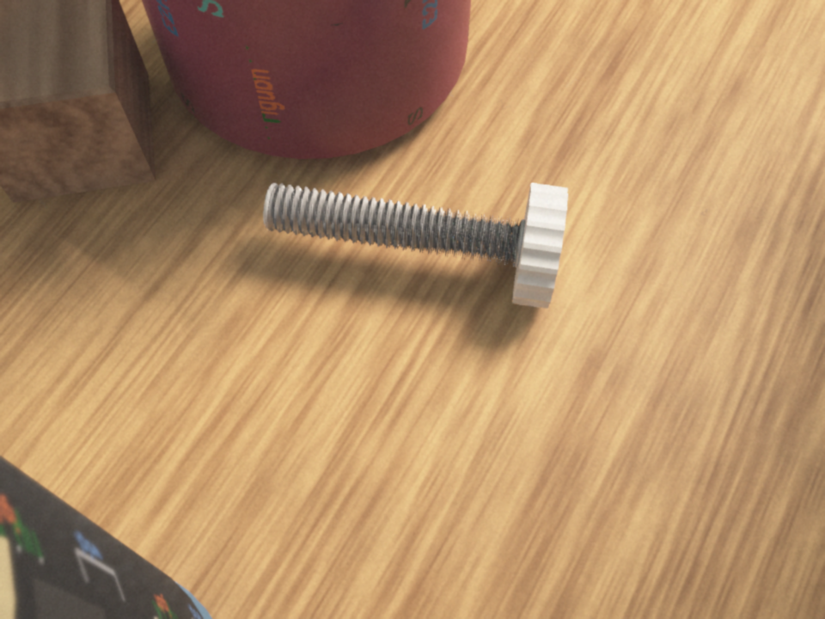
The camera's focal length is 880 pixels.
<question>At what distance from the camera does the bolt at pixel (435, 230) appear, in cm?</question>
<answer>I'd say 20.5 centimetres.</answer>
<question>If I drew a straight line from point (571, 436) to point (207, 103), how long would it be, in cm?</question>
<answer>Straight line: 12.2 centimetres.</answer>
<question>Estimate depth: point (314, 79). In cm, please.</question>
<answer>20.3 centimetres.</answer>
<question>I want to know how far the bolt at pixel (435, 230) is from point (314, 79). In cm, please.</question>
<answer>4.5 centimetres or so.</answer>
<question>Can you tell how far point (811, 466) is from the camera, in cm?</question>
<answer>That's 19.8 centimetres.</answer>
<question>Point (33, 507) vs point (571, 436): is the first one nearer the camera?</question>
<answer>Yes</answer>
<question>Say the depth of point (303, 215). In cm, please.</question>
<answer>About 20.8 centimetres from the camera.</answer>
